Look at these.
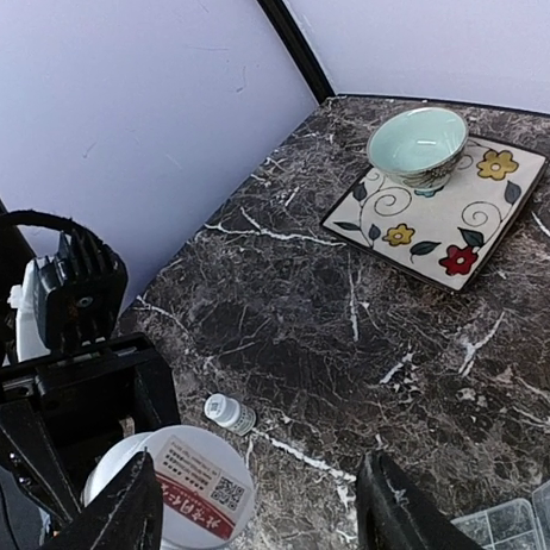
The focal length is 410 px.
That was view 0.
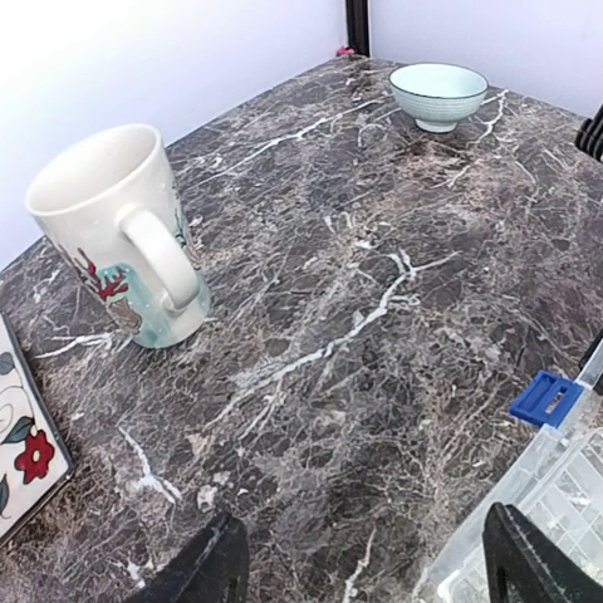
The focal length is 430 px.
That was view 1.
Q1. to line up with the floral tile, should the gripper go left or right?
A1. left

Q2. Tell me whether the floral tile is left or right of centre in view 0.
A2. right

